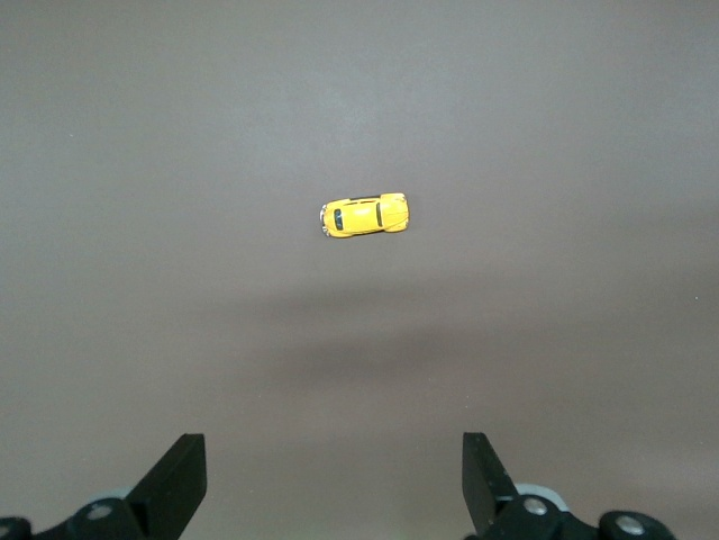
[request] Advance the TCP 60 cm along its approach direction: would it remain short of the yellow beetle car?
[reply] no
